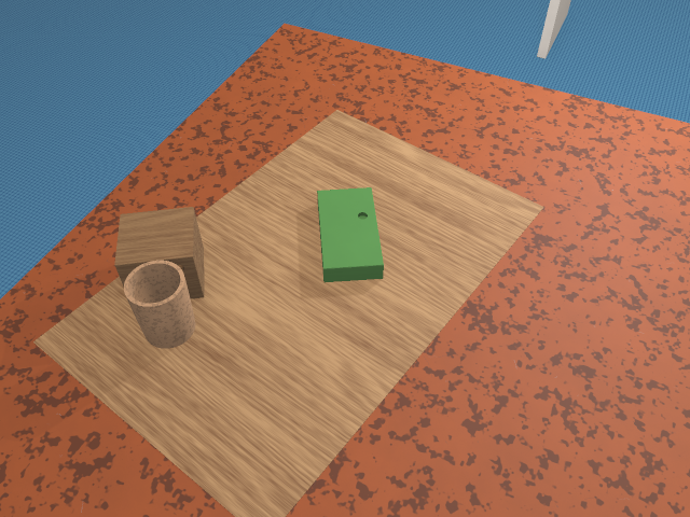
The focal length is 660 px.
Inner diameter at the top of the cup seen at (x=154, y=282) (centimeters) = 4.3
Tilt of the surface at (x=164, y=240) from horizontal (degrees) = 0
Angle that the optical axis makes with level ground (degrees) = 49
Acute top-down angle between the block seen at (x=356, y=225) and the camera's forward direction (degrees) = 4
